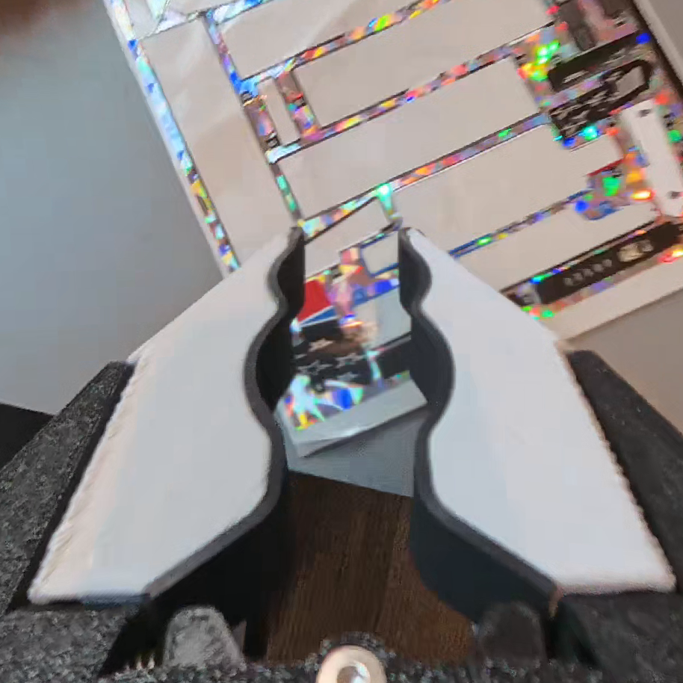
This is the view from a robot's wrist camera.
Prompt: Pick the farther one: the point at 404,483 or the point at 651,412.
Response: the point at 404,483

Prompt: Which sits closer to the camera, the point at 557,55 or the point at 414,604, in this frame?
Response: the point at 557,55

Prompt: Depth of the point at 661,246 from the viewer (centimetres)? No need to be exact.
Response: 18 cm

Prompt: Q: distance between the point at 557,55 and the point at 651,412 (centimetres)? No need to be exact.
Response: 15 cm

Prompt: how far apart the point at 661,246 and the point at 60,204
Answer in centimetres. No need to be exact.
Response: 19 cm

Prompt: Tell me how far into the scene the point at 654,121 sits, measured from the camera. Answer in centimetres. No need to be exact.
Response: 18 cm

Prompt: I want to know how far the point at 60,204 is from the camera. Answer in centimetres. No need to be exact.
Response: 20 cm

Prompt: In the actual world, the point at 654,121 is how far from the point at 414,604 (centimetres)? No need to be exact.
Response: 76 cm

